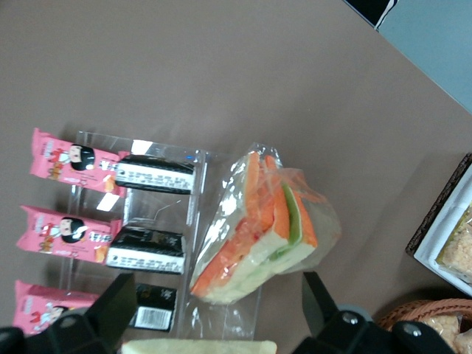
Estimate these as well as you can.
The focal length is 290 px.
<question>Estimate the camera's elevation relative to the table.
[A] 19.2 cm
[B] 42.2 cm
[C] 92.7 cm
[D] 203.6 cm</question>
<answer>B</answer>
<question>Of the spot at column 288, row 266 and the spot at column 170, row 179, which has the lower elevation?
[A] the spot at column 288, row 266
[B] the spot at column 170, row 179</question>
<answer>B</answer>
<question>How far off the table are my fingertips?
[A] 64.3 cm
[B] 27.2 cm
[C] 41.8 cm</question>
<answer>B</answer>
